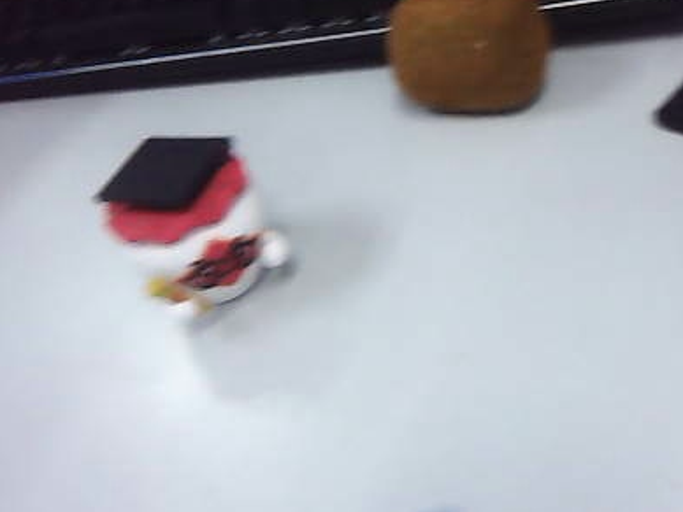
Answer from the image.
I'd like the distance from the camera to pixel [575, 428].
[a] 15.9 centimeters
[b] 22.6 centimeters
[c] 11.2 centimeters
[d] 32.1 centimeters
b
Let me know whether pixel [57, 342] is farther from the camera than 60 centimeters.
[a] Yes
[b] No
b
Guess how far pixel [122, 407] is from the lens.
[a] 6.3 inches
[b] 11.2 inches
b
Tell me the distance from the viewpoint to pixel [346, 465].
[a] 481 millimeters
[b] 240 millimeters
b
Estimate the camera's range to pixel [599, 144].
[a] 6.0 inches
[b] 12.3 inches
b
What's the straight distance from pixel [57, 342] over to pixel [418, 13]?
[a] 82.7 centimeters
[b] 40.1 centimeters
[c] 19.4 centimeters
c
